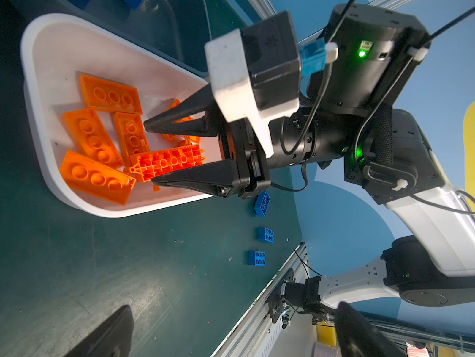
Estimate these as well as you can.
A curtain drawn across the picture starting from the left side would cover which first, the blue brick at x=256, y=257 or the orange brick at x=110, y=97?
the orange brick
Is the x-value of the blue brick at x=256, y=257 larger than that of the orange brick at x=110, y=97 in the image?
yes
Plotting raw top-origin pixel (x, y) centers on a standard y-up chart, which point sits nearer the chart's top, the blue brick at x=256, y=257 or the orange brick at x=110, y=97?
the blue brick
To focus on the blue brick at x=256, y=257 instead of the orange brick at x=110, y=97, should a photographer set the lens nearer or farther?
farther
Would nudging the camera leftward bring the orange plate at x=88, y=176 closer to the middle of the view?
yes
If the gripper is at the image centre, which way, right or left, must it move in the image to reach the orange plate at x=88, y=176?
left
